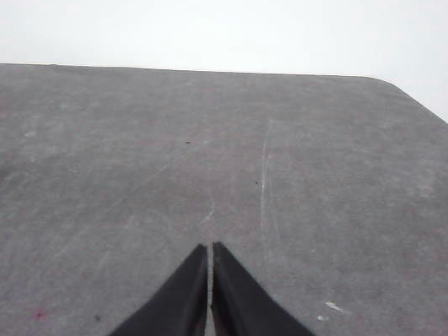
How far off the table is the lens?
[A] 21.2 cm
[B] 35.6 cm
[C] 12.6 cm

[A]

